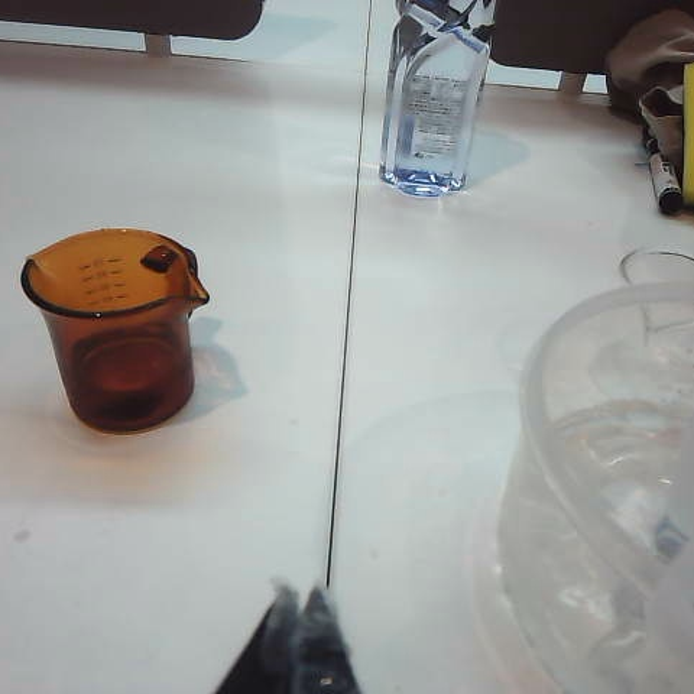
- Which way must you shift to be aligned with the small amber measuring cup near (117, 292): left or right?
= left
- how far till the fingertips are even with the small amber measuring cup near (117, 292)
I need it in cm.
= 18.1
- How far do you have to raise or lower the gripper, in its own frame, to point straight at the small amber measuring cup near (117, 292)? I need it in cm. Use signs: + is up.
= -4.3
